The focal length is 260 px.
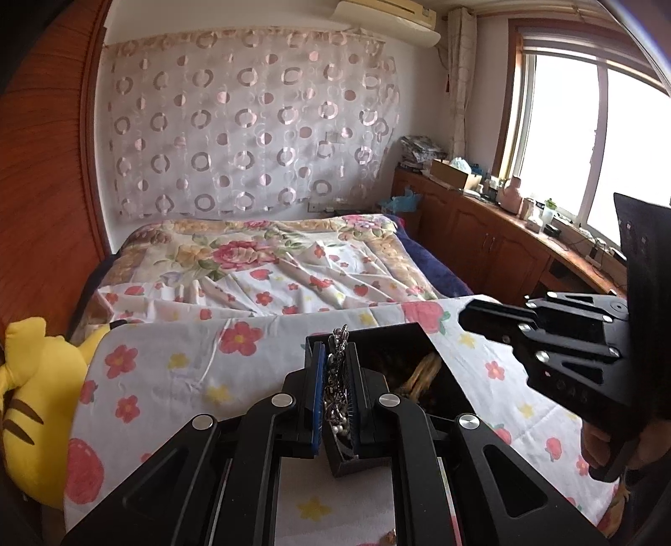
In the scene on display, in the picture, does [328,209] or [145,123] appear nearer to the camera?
[145,123]

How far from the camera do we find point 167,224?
1036 millimetres

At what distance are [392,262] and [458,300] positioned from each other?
63.5 cm

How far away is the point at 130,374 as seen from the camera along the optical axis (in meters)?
0.219

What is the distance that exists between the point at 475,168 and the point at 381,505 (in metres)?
2.102

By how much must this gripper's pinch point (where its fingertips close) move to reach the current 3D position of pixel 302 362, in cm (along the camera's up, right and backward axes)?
(-5.2, -3.7, -15.2)

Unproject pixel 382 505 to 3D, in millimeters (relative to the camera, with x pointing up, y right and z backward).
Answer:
(-187, 41, -158)

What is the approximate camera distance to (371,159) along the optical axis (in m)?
1.893

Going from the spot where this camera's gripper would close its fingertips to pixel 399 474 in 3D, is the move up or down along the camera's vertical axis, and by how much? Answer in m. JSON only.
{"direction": "down", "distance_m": 0.016}

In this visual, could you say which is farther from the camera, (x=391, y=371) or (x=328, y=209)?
(x=328, y=209)

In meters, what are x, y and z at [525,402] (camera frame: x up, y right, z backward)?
(-0.153, 0.252, -0.246)

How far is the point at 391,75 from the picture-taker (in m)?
1.511

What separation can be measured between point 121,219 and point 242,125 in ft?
3.877

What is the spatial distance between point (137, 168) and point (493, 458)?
2139 mm

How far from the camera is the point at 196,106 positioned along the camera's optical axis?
1251mm

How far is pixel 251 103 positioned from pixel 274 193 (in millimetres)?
727

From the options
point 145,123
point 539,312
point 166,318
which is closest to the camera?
point 539,312

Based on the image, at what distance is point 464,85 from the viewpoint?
4.524ft

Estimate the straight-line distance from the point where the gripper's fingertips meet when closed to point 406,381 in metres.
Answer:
0.164

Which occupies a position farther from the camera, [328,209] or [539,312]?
[328,209]

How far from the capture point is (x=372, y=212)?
2058 millimetres

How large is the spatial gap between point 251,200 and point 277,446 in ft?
6.525

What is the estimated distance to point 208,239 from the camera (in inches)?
40.78

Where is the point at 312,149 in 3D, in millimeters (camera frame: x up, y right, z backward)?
(1023, -168, -1741)

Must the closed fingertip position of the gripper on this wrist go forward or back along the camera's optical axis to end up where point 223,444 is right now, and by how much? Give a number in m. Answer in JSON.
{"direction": "back", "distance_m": 0.070}

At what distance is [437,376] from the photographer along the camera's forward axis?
0.233 m

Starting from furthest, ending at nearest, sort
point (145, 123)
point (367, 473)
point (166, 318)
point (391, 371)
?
point (145, 123)
point (166, 318)
point (391, 371)
point (367, 473)
